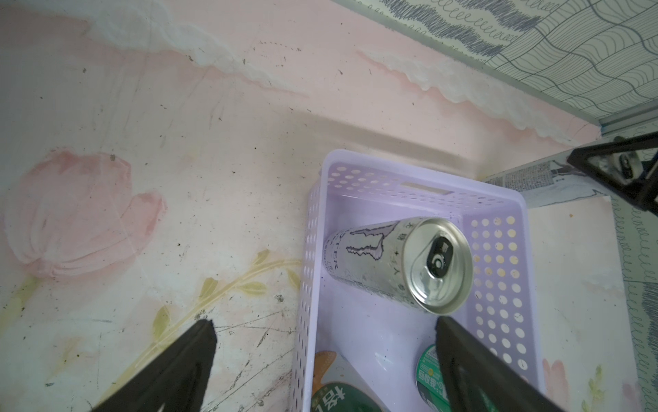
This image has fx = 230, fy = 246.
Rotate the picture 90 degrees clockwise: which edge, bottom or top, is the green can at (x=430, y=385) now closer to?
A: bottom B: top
A
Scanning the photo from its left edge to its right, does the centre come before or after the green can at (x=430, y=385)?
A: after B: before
B
